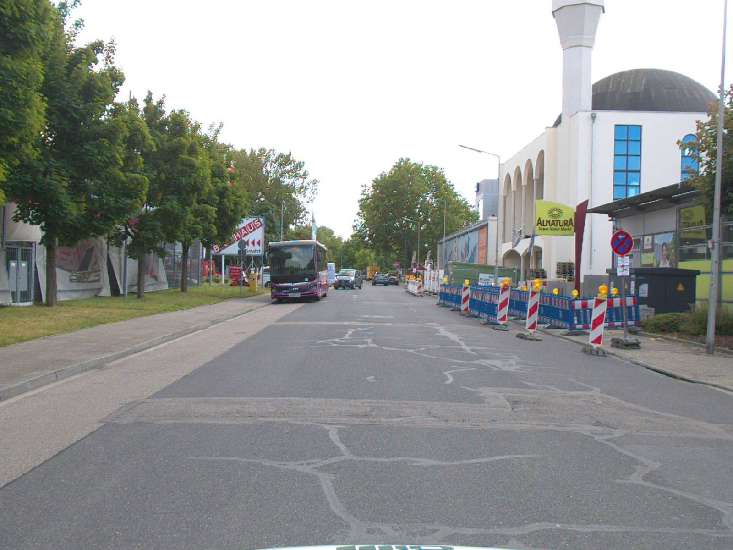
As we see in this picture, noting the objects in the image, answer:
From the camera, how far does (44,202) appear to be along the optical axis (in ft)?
69.8

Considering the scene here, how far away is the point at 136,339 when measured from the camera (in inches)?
635

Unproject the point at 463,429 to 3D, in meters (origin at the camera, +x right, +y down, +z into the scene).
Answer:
(0.98, 1.49, 7.51)

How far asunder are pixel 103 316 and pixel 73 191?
4531mm

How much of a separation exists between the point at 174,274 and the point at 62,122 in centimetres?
2737

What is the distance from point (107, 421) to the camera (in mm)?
7803

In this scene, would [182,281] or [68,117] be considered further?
[182,281]

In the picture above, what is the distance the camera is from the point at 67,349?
1390 cm

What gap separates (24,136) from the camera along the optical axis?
14.1 metres

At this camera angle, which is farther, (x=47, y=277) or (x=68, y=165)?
(x=47, y=277)

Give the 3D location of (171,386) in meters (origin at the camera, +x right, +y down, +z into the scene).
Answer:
(-2.65, 1.45, 10.03)

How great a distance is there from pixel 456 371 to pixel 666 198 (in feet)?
74.7

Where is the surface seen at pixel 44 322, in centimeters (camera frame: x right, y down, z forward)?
(-831, 117, 1895)

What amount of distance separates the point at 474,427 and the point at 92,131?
2014 centimetres

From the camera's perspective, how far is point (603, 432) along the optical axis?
7.60 m

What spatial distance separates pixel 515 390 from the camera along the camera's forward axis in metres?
10.2

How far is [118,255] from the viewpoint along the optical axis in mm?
36052

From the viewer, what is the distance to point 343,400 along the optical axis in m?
9.03

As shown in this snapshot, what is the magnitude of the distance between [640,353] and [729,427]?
9.14 m

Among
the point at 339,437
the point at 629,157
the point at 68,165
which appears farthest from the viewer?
the point at 629,157

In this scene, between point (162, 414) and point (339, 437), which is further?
point (162, 414)

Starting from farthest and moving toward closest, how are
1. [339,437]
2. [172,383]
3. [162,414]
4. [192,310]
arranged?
[192,310] → [172,383] → [162,414] → [339,437]

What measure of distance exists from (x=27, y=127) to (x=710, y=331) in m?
17.8
